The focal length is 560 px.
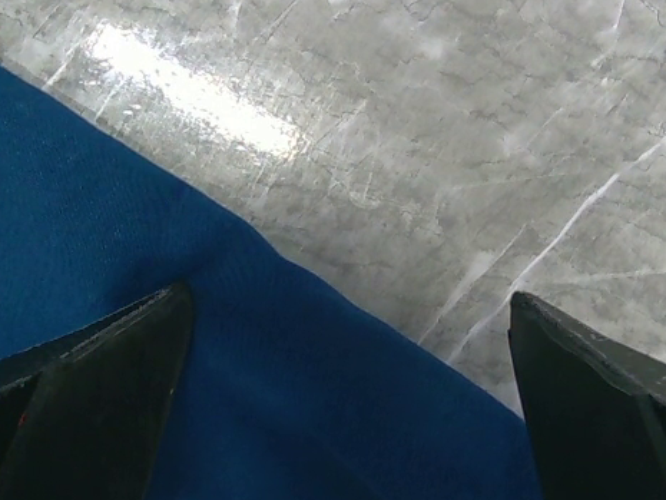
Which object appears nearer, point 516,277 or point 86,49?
point 86,49

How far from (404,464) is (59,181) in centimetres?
12.6

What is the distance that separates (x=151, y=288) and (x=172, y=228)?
0.02 metres

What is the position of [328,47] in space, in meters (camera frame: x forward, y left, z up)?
(0.157, 0.001, 0.057)

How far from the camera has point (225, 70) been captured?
154 millimetres

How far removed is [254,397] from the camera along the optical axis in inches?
6.38

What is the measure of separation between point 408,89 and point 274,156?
4.4 cm

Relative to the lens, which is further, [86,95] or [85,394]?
[86,95]

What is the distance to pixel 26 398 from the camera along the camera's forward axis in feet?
0.27

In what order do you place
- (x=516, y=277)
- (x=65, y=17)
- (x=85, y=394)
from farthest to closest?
(x=516, y=277)
(x=65, y=17)
(x=85, y=394)

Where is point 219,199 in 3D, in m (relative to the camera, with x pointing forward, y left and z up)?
(0.157, 0.031, 0.014)

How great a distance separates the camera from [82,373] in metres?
0.10

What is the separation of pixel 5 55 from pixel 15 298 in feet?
0.21

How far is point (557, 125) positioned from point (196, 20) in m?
0.11

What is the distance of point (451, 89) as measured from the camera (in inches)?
6.41

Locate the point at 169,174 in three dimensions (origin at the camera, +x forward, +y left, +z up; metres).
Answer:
(0.153, 0.044, 0.020)

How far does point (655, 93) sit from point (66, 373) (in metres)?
0.18

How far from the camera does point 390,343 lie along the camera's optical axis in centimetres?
16.5

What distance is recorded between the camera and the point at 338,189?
0.528 feet

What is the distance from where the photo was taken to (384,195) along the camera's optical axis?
0.534 ft

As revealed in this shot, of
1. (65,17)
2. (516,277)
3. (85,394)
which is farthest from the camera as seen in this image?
(516,277)

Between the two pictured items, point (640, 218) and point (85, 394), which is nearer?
point (85, 394)

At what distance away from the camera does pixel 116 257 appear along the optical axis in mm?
154
